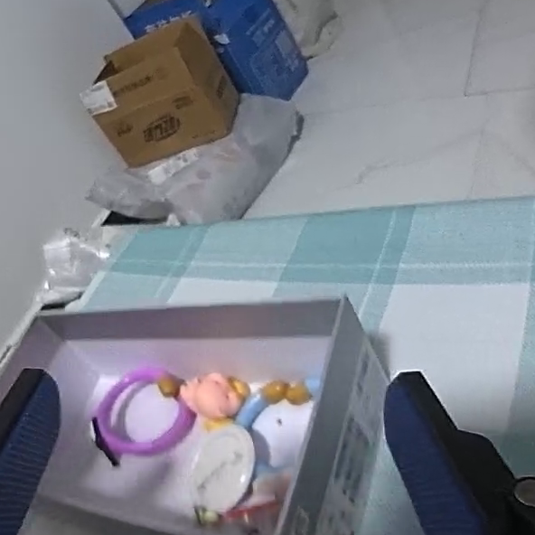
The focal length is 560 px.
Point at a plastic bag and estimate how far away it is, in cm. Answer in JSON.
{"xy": [207, 184], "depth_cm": 107.3}
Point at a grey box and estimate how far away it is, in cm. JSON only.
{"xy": [136, 502], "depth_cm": 24.2}
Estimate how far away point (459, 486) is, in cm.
7.7
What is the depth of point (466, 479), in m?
0.08
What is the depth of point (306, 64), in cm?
145.6
